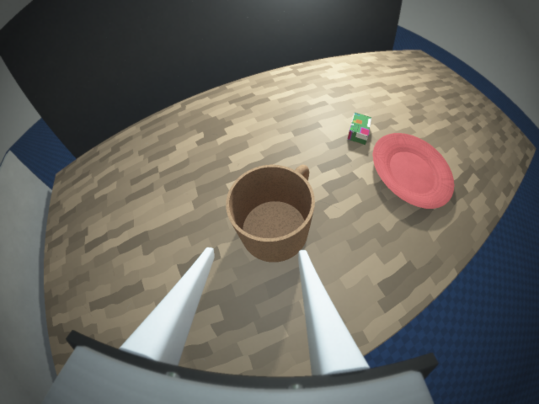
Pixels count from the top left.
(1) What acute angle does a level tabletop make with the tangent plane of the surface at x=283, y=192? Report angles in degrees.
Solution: 89
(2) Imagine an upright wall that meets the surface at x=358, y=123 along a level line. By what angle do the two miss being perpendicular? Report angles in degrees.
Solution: 0
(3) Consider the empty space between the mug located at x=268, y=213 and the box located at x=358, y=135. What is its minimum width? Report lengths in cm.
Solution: 12.6
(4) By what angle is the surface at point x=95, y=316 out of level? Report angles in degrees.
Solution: 0
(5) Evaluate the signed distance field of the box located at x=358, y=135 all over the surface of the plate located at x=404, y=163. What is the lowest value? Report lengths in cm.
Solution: 1.5
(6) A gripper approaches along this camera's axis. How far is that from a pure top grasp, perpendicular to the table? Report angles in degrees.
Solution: 31
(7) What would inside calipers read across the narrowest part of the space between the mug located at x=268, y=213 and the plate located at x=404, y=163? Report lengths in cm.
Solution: 10.5
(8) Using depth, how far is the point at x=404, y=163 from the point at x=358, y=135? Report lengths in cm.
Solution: 8.7
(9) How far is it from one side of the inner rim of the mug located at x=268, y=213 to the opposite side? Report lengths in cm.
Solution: 7.9
